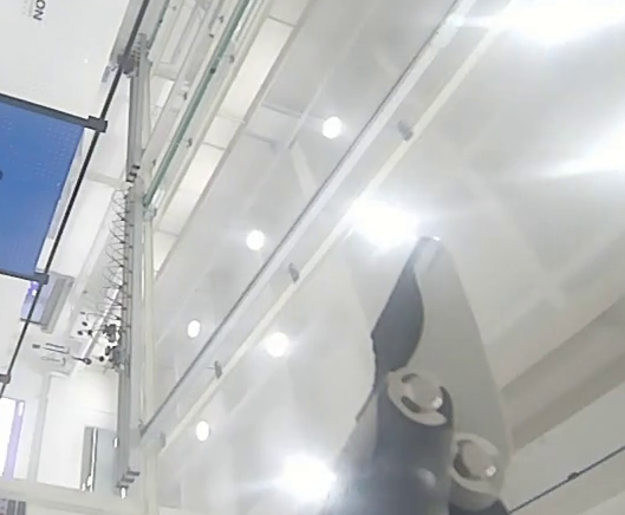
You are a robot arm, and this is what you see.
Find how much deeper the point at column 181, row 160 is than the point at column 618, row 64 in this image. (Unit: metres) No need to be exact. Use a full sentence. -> The depth of the point at column 181, row 160 exceeds that of the point at column 618, row 64 by 1.7 meters.
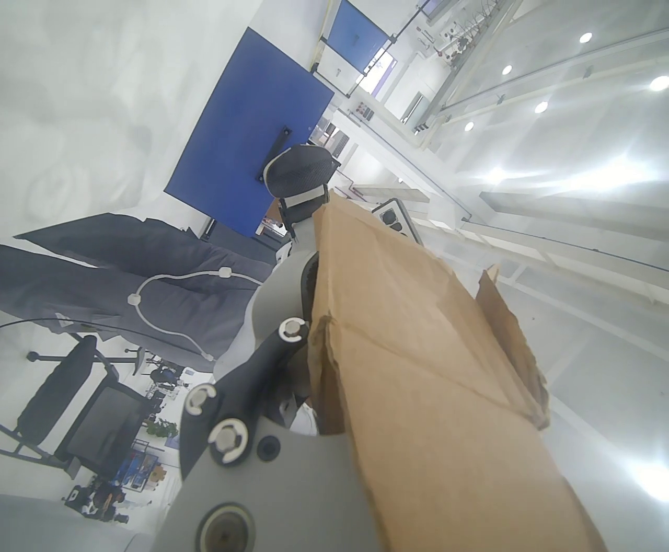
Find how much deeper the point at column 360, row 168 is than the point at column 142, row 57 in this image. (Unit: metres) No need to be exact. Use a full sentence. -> The depth of the point at column 360, row 168 exceeds that of the point at column 142, row 57 by 6.8 meters.
